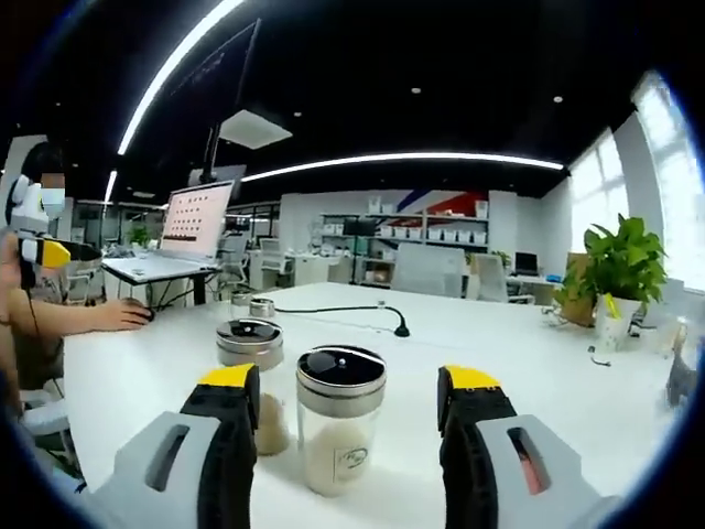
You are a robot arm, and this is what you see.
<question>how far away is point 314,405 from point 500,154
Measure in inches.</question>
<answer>Just about 158.1 inches.</answer>
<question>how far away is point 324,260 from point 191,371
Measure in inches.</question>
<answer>Just about 138.1 inches.</answer>
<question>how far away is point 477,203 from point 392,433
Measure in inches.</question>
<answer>Just about 204.4 inches.</answer>
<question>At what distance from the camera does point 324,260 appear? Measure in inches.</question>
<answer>It's 147.8 inches away.</answer>
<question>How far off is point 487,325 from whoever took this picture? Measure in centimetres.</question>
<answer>Its depth is about 59.0 centimetres.</answer>
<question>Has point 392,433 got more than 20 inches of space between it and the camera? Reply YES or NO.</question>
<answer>NO</answer>
